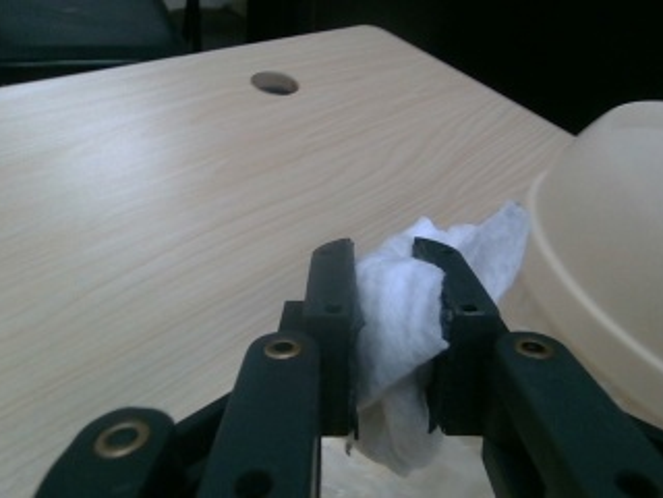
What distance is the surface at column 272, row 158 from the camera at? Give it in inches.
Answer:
14.7
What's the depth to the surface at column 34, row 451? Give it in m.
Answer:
0.196
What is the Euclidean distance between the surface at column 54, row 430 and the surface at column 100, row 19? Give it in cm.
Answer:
101.9
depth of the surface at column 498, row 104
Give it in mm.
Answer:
531
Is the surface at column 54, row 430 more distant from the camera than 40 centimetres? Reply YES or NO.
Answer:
NO
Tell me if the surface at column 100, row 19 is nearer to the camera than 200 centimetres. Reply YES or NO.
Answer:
YES
